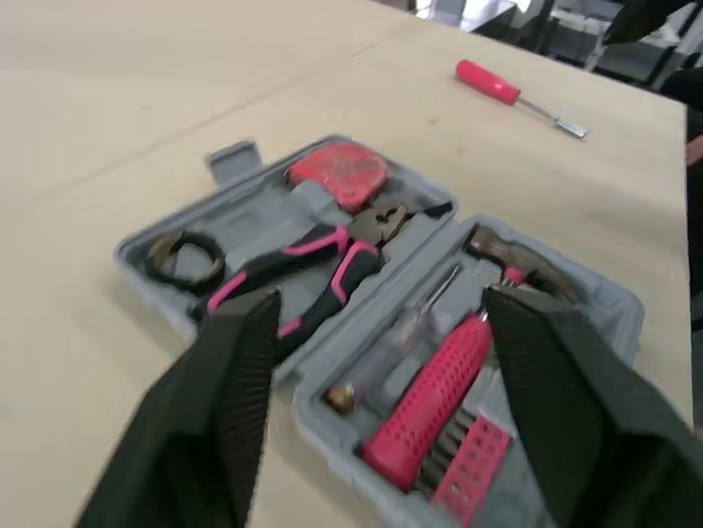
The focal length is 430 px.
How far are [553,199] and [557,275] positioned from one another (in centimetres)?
12.9

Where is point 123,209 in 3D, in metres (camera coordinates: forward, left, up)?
(0.281, 0.152, 0.038)

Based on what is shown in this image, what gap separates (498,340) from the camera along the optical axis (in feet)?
0.322

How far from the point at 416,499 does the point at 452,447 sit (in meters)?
0.032

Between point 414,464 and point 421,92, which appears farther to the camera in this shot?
point 421,92

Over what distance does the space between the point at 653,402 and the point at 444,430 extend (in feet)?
0.465

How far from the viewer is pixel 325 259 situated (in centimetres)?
25.6

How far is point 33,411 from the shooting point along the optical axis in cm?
18.3

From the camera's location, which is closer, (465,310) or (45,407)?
(45,407)

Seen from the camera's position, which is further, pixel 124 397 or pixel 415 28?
pixel 415 28

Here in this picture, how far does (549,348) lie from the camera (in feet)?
0.238

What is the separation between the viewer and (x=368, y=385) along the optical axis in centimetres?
20.0

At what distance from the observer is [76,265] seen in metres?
0.241

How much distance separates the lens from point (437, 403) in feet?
0.638

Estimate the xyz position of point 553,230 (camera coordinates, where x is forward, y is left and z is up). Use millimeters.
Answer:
(340, -159, 29)

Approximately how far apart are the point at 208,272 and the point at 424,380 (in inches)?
4.95

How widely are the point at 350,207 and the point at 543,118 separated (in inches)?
13.05

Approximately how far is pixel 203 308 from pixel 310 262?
0.219 feet

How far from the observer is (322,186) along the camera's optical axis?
29.8 centimetres

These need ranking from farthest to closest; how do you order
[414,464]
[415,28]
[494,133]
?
[415,28]
[494,133]
[414,464]

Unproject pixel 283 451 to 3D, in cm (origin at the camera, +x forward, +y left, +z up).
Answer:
(18.6, 3.0, -8.0)

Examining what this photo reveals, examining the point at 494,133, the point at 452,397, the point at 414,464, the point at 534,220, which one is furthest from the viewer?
the point at 494,133

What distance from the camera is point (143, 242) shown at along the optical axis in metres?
0.234
